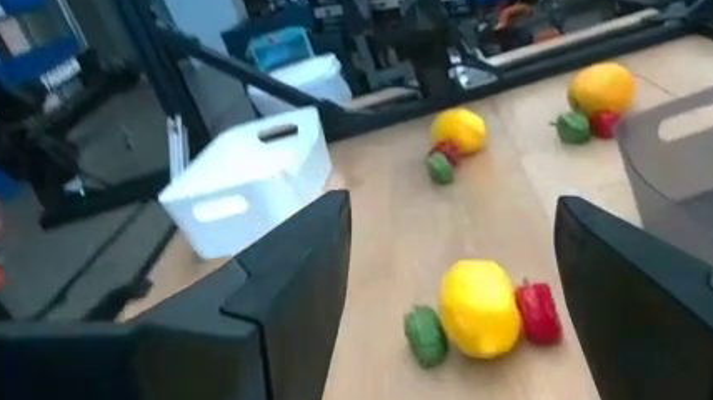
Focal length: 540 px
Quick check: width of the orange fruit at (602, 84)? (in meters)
about 0.067 m
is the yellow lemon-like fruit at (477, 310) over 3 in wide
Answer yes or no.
no
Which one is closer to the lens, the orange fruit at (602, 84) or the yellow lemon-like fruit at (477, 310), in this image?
the yellow lemon-like fruit
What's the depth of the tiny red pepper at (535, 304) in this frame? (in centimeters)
about 33.4 cm
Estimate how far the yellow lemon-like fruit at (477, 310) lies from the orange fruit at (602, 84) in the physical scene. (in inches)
about 13.1 in
